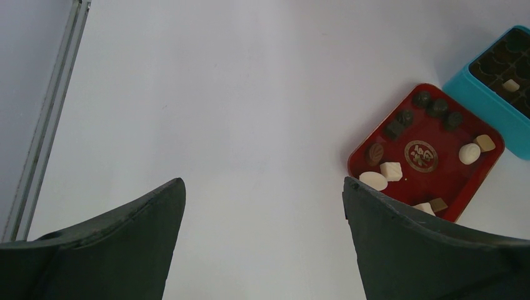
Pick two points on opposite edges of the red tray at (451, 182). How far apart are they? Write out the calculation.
Physical size: about 17.2 cm
Opposite edges: (381, 123), (477, 187)
Size in the image = sqrt((477 - 381)^2 + (187 - 123)^2) = 115 px
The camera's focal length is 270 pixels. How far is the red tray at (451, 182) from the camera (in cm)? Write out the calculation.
Depth = focal length * physical size / size in the image = 270 * 17.2 / 115 = 40.4 cm
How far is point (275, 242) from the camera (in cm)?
36.3
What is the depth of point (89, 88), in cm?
43.7
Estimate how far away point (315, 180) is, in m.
0.399
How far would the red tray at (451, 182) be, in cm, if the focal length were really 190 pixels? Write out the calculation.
Depth = focal length * physical size / size in the image = 190 * 17.2 / 115 = 28.4 cm
